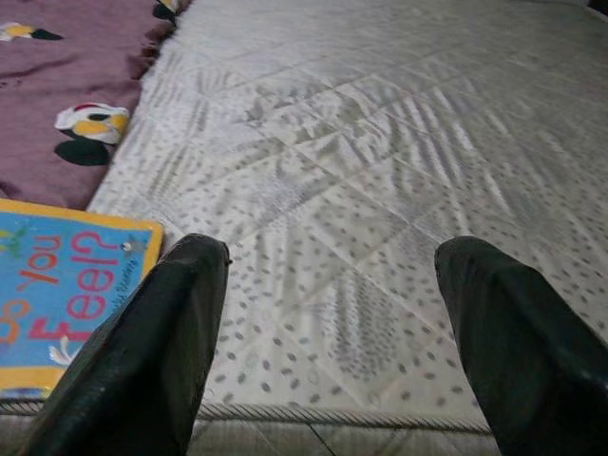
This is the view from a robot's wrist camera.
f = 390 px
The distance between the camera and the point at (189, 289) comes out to 3 in.
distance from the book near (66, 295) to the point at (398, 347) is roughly 11 in
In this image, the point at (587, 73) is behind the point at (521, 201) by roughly 14 in.
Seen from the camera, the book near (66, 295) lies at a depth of 12 in.
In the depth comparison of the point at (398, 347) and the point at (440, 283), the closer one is the point at (440, 283).
